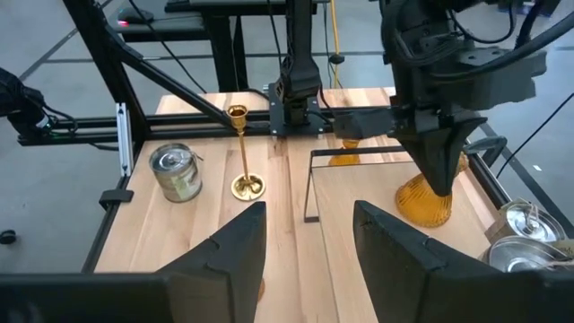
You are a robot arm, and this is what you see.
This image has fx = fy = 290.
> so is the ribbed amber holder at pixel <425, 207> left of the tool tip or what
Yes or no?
no
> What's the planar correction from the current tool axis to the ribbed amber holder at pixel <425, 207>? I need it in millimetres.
170 right, 129 down
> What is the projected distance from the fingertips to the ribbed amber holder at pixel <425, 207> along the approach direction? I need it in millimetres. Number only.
232
